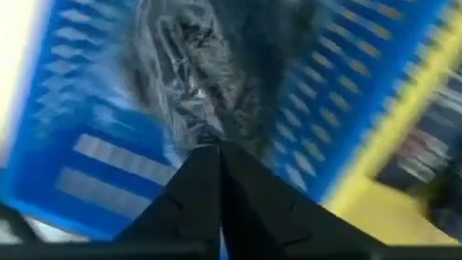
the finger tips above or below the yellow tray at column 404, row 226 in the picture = above
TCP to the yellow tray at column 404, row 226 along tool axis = 0.05m
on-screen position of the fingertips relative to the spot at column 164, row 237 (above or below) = above
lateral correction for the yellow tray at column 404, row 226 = right
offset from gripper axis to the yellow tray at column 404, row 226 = right 0.09m and down 0.07m
